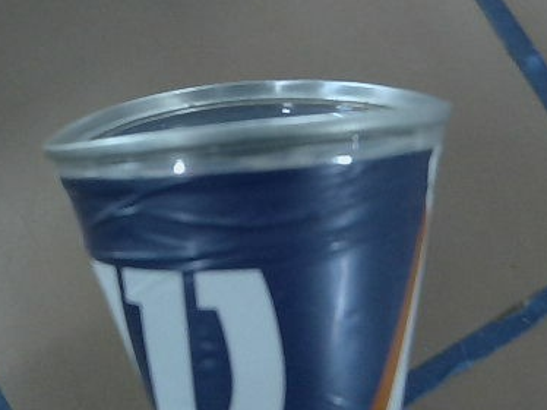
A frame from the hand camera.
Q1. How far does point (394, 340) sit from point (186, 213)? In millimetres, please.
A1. 47 millimetres

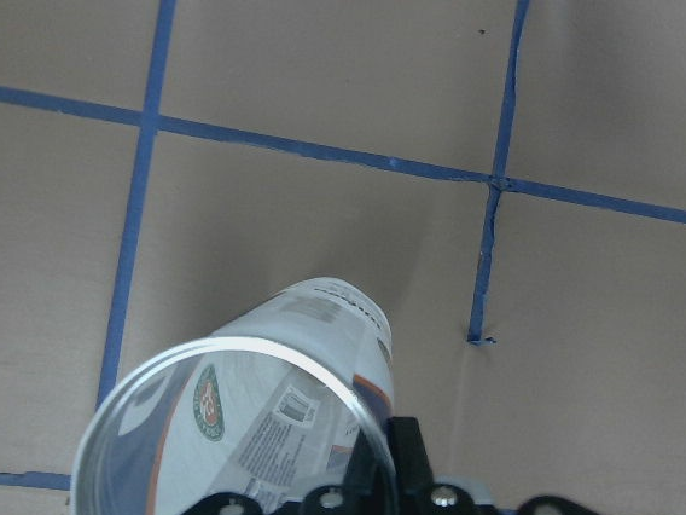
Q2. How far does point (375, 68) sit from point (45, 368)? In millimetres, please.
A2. 296 millimetres

